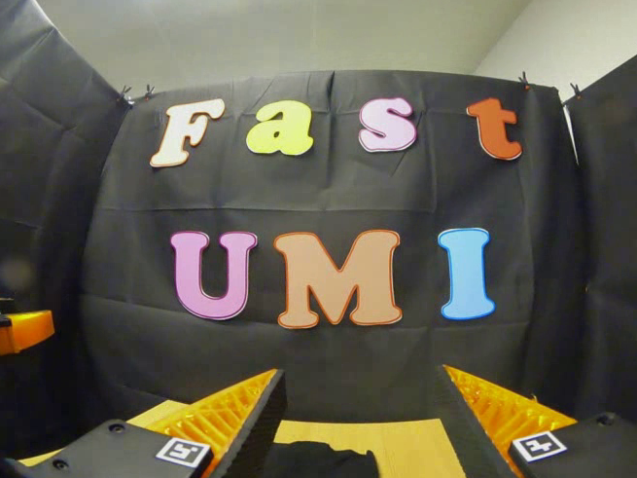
far object the spot at [287, 50] vs the spot at [138, 357]: the spot at [287, 50]
direct distance the spot at [258, 227]–the spot at [348, 288]: 0.336m
the spot at [287, 50] to the spot at [387, 311] dist: 2.234m
viewer distance to the spot at [258, 211]: 0.961m
viewer distance to the spot at [258, 227]: 0.945m
